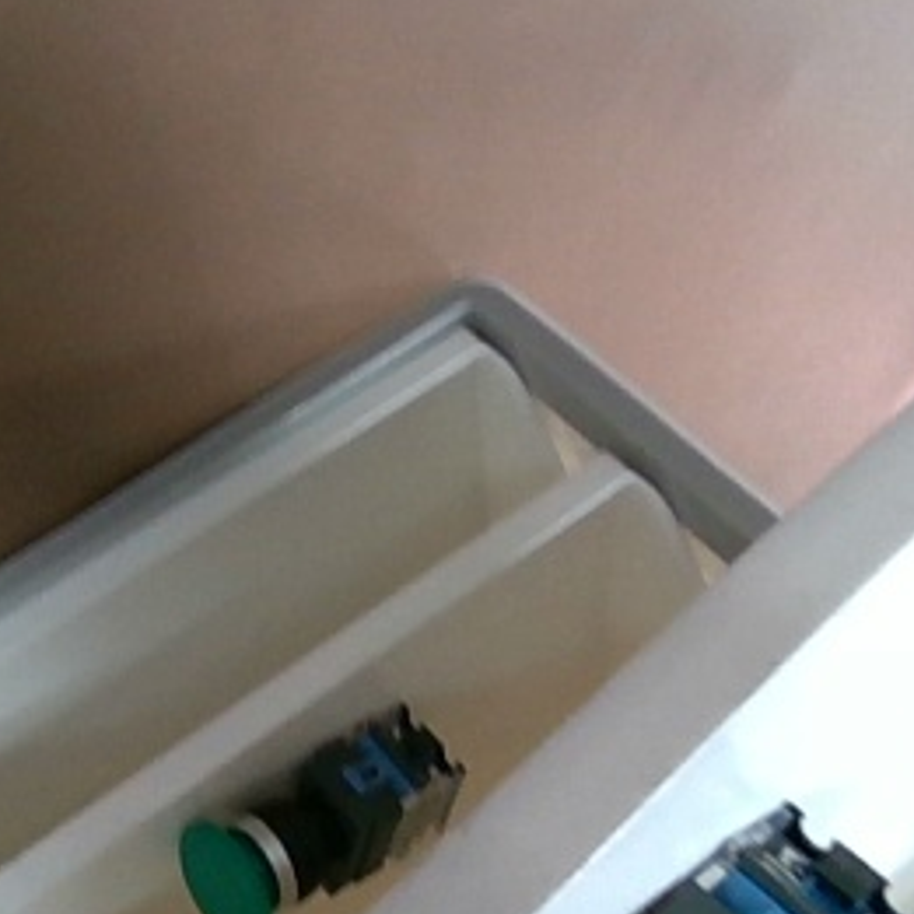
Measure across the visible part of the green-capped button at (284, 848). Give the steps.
Physical size ≈ 8.3 cm
Endpoints: (198, 905), (444, 743)
Apparent size = √((444 - 198)² + (905 - 743)²) = 295 px
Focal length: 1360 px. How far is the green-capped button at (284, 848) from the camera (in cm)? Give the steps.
Distance from the camera = focal length × physical size / apparent size = 1360 × 8.3 / 295 = 38.3 cm
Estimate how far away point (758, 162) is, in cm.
49.7
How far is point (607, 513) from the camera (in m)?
0.382
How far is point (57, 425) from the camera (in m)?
0.368
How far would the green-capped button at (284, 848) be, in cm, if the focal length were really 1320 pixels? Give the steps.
Distance from the camera = focal length × physical size / apparent size = 1320 × 8.3 / 295 = 37.1 cm
